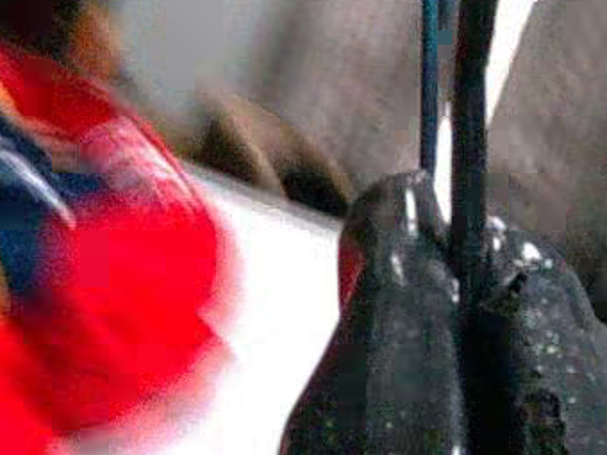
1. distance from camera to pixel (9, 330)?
0.275 m.
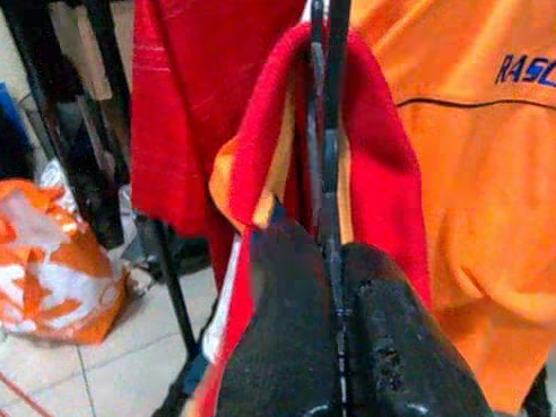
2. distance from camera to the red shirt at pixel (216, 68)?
0.415 m.
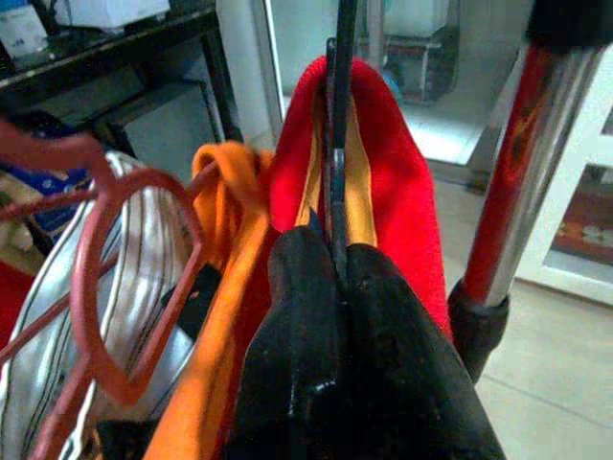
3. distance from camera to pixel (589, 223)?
0.873 m.
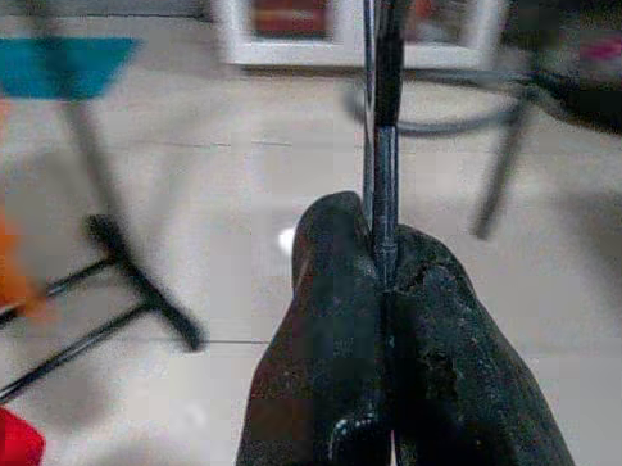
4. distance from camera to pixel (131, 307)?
0.897 m.
